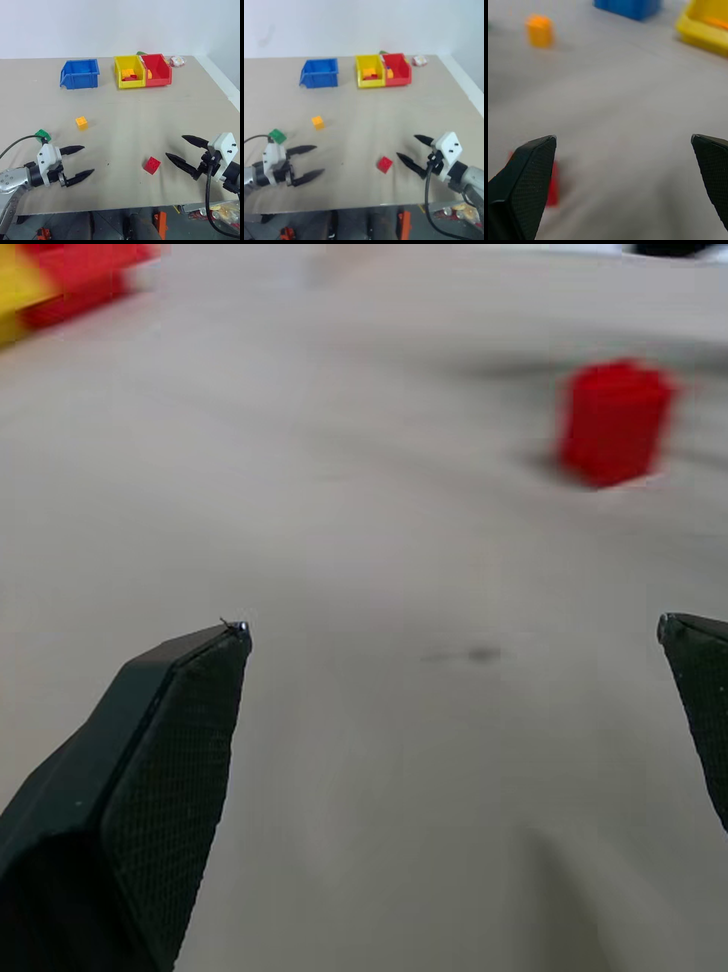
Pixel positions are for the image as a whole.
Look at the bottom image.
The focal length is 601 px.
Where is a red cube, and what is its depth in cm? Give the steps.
Location: (614, 421)
Opposite edges: (607, 487), (625, 358)
Size in the image = sqrt((625 - 607)**2 + (487 - 358)**2) = 130 px
Real size ~ 5.0 cm
Depth = focal length * real size / size in the image = 601 * 5.0 / 130 = 23.1 cm
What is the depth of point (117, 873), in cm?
5.8
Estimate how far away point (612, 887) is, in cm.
11.9
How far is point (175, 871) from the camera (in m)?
0.070
